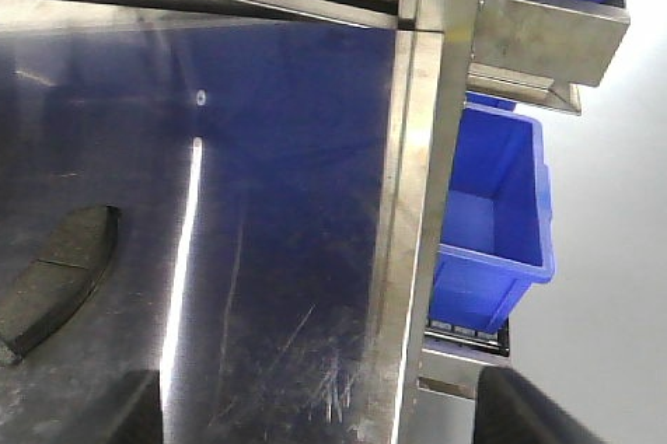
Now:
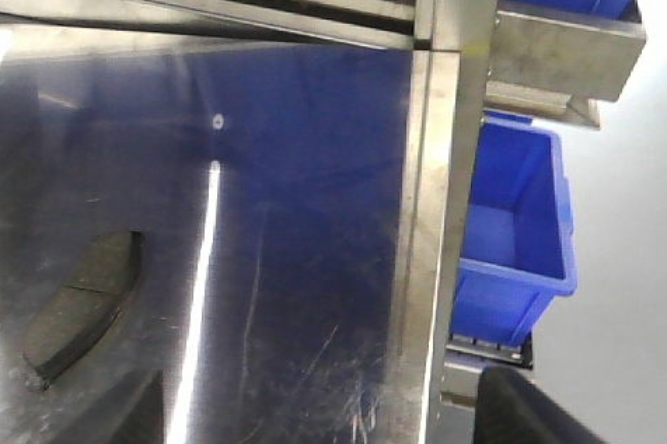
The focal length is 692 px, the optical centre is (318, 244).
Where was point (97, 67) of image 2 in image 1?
[75, 42]
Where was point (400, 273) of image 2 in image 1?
[379, 253]
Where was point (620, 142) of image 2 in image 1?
[600, 129]
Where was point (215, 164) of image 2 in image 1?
[196, 141]
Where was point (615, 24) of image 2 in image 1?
[599, 8]
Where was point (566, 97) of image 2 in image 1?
[548, 81]
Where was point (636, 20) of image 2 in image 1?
[620, 4]
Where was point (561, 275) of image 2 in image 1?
[539, 262]
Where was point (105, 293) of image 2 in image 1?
[80, 268]
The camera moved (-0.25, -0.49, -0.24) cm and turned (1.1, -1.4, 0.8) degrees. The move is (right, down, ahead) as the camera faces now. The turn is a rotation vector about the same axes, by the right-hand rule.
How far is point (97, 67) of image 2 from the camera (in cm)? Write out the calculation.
Match in image 1: (75, 42)
Lens distortion: small
With the camera's turn undone = (75, 42) rotated by (-1.1, 1.4, -0.8) degrees = (92, 61)
Disparity in y = 61 - 67 = -6 px, too small to triangulate
Depth ≈ 58.3 cm
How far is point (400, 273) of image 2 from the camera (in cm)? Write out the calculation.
Match in image 1: (379, 253)
Lens distortion: small
With the camera's turn undone = (379, 253) rotated by (-1.1, 1.4, -0.8) degrees = (396, 265)
Disparity in y = 265 - 273 = -8 px, too small to triangulate
Depth ≈ 41.5 cm
